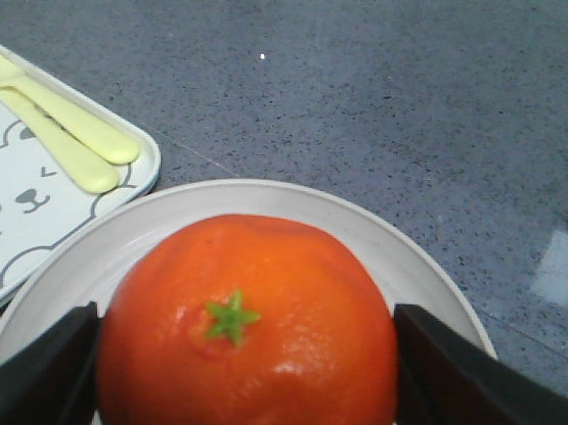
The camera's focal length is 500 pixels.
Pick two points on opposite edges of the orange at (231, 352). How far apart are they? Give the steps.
Physical size ≈ 5.9 cm
Opposite edges: (99, 352), (395, 352)
Apparent size = 395 − 99 = 296 px
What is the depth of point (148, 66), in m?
0.364
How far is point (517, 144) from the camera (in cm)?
31.2
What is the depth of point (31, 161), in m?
0.292
